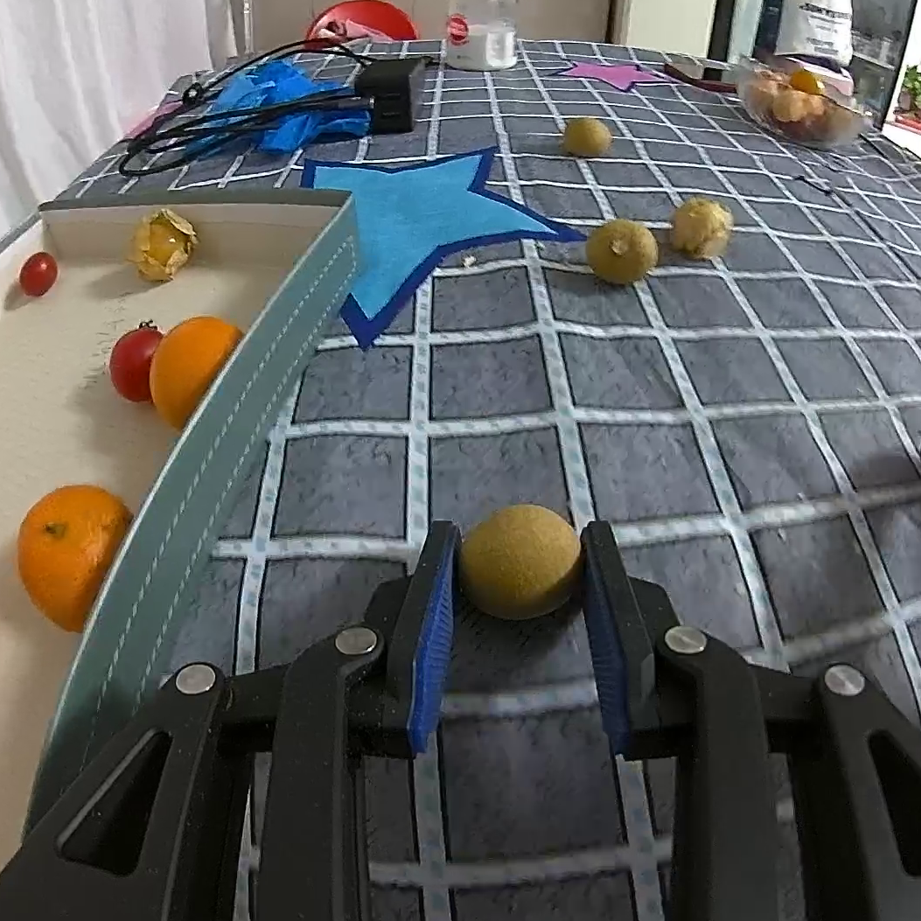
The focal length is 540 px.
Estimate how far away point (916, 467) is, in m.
0.15
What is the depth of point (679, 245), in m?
0.22
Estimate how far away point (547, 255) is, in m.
0.21
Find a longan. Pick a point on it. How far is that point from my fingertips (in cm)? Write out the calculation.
Where the fingertips would meet: at (517, 545), depth ≈ 13.1 cm
Longan: at (520, 571), depth ≈ 10.5 cm
Forward = object depth − fingertip depth = 10.5 − 13.1 = -2.6 cm
Right of the fingertips ≈ 0.1 cm
Down from the fingertips ≈ -0.1 cm
Distance = √(forward² + right² + down²) = √((-2.6)² + 0.1² + (-0.1)²) = 2.6 cm
